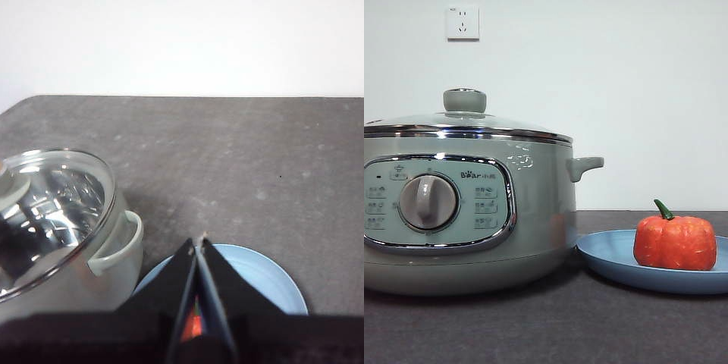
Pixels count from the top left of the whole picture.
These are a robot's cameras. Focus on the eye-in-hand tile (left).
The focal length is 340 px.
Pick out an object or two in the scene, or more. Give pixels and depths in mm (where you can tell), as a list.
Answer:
- plate [267, 281]: 402 mm
- pumpkin [192, 329]

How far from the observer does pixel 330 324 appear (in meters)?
0.055

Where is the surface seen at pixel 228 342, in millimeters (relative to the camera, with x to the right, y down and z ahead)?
(10, 35, 75)

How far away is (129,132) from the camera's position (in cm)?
75.9

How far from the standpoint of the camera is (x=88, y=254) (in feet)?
1.092

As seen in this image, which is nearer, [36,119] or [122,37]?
[122,37]

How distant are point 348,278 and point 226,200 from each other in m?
0.206

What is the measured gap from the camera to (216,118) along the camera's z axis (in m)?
0.741

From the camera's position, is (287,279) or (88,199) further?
(88,199)

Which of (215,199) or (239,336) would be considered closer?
(239,336)

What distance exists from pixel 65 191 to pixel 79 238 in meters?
0.068

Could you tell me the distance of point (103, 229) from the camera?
350mm

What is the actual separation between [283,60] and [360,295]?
1.684 feet

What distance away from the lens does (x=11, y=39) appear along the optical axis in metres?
0.932

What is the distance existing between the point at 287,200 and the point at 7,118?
0.780 meters

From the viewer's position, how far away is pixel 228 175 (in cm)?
58.4

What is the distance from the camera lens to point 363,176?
520mm

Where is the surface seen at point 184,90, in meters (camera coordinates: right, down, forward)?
(0.007, -0.229, 0.849)
